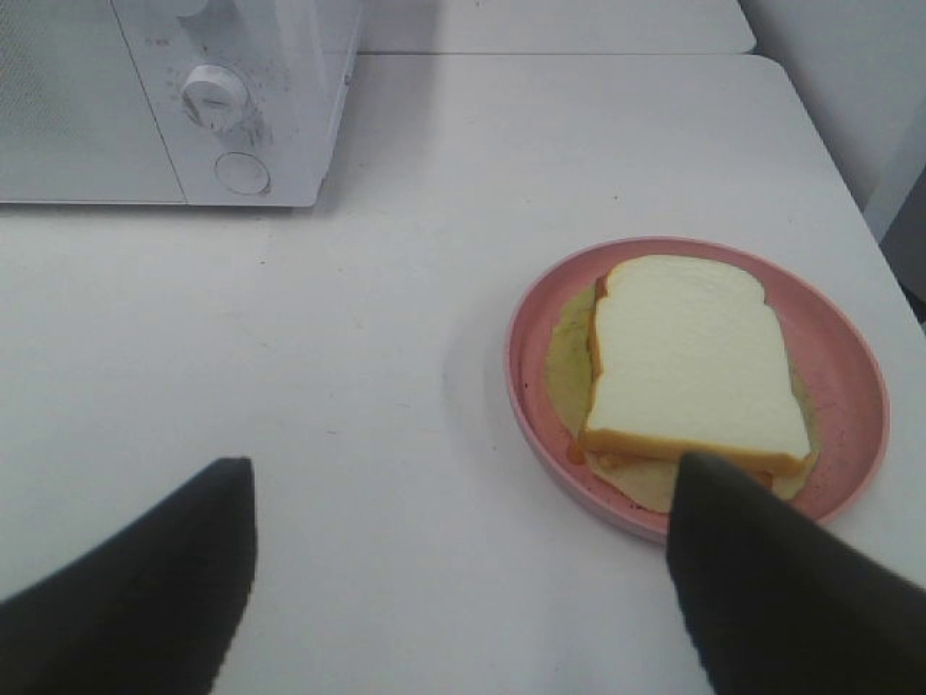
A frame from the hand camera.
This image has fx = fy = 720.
<question>How far is the round pink plate seen at [536, 364] beyond where the jaws currently end, along the gripper axis in cm?</question>
<answer>About 28.8 centimeters, forward only.</answer>
<question>Estimate how much forward motion is left before the fingertips draw level with the square white-bread sandwich seen at [695, 364]. Measure in cm.</question>
<answer>24.3 centimeters or so.</answer>
<question>Relative to the TCP, is the square white-bread sandwich seen at [695, 364] off to the right? Reply YES or NO.</question>
<answer>YES</answer>
<question>How far does the round pink plate seen at [536, 364] sit to either side of the jaws in cm?</question>
<answer>Roughly 4.9 centimeters right.</answer>
